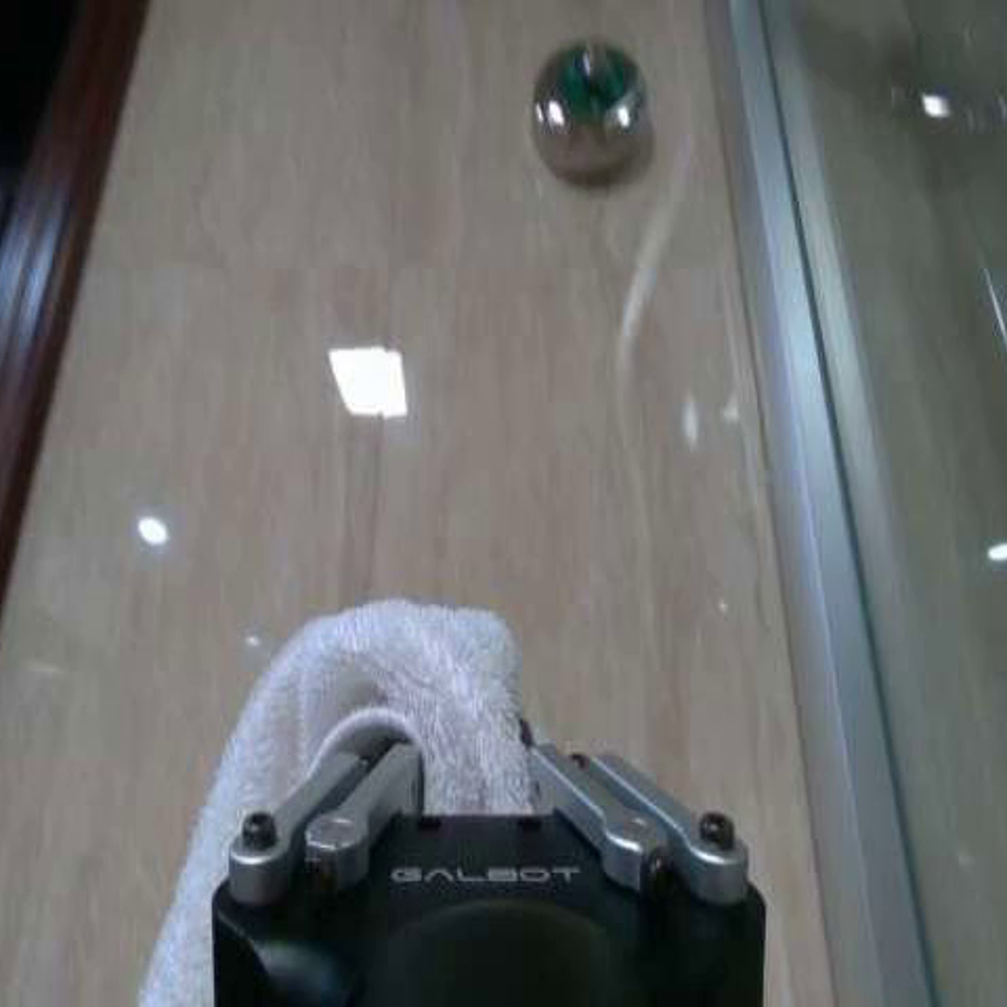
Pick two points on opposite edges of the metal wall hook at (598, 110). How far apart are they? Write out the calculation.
Physical size ~ 8.2 cm
Edges: (534, 117), (644, 106)
Size in pixels = sqrt((644 - 534)**2 + (117 - 106)**2) = 111 px
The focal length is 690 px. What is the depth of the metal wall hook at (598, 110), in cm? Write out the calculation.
Depth = focal length * physical size / size in pixels = 690 * 8.2 / 111 = 51.0 cm
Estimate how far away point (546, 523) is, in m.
0.439
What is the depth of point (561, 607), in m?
0.420
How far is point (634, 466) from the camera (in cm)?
44.7
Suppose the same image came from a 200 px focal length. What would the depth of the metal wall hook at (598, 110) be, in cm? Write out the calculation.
Depth = focal length * physical size / size in pixels = 200 * 8.2 / 111 = 14.8 cm
